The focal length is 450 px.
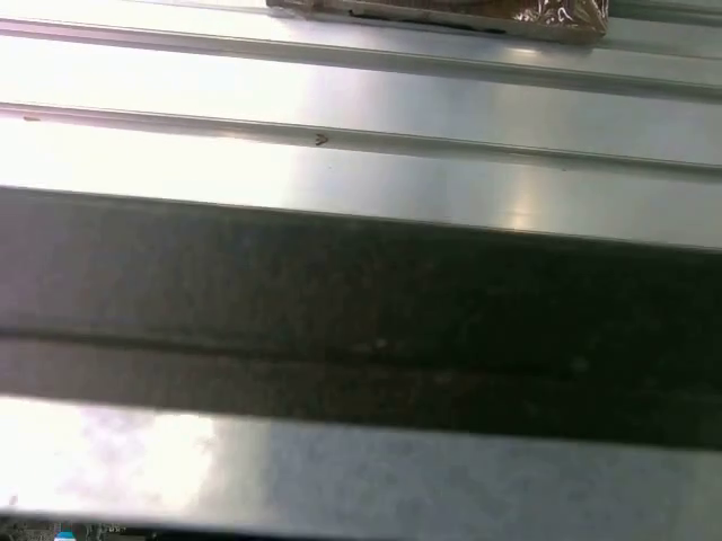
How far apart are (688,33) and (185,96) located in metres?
0.243

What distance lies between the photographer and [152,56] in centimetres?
20.6

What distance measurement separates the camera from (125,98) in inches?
8.01

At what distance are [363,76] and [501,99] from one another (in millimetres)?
66

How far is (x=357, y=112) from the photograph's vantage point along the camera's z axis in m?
0.207

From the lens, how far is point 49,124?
0.204m

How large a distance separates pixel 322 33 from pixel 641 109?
155mm

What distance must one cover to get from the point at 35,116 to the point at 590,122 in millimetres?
258

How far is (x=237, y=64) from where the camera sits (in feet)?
0.679

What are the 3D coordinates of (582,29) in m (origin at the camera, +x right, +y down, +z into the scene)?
(0.103, -0.113, 0.203)

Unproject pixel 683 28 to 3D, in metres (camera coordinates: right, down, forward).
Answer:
(0.158, -0.120, 0.215)

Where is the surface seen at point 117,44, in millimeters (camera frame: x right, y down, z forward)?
(-113, -108, 207)

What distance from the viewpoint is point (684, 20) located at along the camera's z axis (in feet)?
0.713

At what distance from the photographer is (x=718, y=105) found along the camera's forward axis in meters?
0.212

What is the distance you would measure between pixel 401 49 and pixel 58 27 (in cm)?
16.0

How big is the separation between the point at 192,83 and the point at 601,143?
193 millimetres

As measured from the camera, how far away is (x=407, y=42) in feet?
0.690

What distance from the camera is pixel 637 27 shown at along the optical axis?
0.215 meters
